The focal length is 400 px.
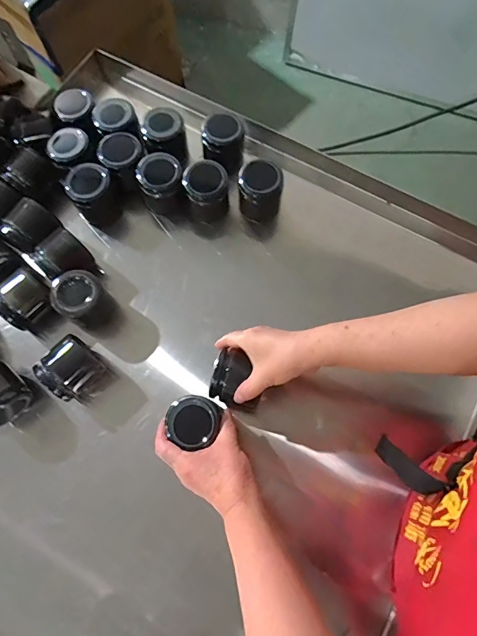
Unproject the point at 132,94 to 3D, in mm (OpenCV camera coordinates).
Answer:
(-194, -410, 732)

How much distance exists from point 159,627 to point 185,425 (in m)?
0.248

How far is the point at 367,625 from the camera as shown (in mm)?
495

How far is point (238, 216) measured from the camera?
646 millimetres

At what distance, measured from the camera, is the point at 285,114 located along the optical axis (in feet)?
5.496

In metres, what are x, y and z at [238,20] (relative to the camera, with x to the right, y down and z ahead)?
(0.001, -1.120, 1.502)

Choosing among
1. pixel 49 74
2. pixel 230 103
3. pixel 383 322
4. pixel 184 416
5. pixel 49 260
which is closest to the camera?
pixel 383 322

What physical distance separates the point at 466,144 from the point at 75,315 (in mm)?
1595

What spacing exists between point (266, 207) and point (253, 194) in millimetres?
51

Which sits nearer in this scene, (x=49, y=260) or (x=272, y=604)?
(x=272, y=604)

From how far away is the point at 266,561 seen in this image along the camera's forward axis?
371mm

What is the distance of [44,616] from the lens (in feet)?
1.566

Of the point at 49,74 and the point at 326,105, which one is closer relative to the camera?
the point at 49,74

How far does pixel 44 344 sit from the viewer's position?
559 millimetres

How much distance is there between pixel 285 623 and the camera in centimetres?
33.0

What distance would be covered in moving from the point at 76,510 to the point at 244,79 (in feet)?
5.557

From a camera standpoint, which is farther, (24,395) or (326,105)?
(326,105)

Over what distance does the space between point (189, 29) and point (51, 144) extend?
4.238 feet

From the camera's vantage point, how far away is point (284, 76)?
1567 millimetres

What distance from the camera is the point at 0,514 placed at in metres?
0.507

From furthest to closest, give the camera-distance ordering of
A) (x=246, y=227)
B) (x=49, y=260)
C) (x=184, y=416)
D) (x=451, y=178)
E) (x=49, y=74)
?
(x=451, y=178) → (x=49, y=74) → (x=246, y=227) → (x=49, y=260) → (x=184, y=416)

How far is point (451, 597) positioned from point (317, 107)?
1693 mm

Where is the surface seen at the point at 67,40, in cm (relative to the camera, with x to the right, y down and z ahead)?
(-50.7, -82.2, 118.4)
